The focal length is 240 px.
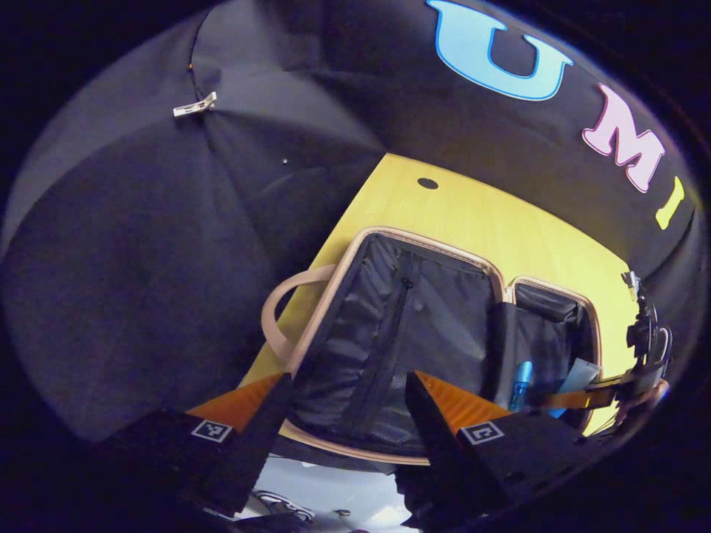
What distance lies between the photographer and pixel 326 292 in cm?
25.0

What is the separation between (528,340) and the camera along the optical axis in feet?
0.821

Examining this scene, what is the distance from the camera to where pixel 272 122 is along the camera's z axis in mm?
441

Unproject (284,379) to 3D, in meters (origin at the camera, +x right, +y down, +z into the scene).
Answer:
(-0.043, 0.077, 0.125)

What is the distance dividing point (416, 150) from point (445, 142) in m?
0.097

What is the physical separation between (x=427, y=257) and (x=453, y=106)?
41.3cm

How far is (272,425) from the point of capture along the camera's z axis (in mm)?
88

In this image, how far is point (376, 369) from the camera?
0.216m

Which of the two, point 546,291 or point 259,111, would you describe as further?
point 259,111

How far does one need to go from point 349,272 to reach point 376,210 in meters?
0.236

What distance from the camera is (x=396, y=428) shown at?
0.570 ft

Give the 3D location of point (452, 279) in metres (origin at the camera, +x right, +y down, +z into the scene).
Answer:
(0.127, 0.019, 0.295)

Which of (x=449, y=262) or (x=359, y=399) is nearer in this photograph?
(x=359, y=399)

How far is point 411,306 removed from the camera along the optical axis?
26.8 centimetres

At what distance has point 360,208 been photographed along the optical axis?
46.9cm

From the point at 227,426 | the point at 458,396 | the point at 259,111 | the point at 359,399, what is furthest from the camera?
the point at 259,111

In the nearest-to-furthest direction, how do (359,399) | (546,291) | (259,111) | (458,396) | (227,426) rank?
(227,426) < (458,396) < (359,399) < (546,291) < (259,111)

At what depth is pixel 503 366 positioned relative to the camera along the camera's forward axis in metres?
0.200

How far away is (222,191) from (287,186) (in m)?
0.203

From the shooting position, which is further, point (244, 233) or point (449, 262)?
point (244, 233)

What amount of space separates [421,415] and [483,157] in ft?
2.061

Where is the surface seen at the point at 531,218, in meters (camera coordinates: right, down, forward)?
(0.491, -0.158, 0.526)

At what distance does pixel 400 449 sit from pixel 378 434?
30 millimetres
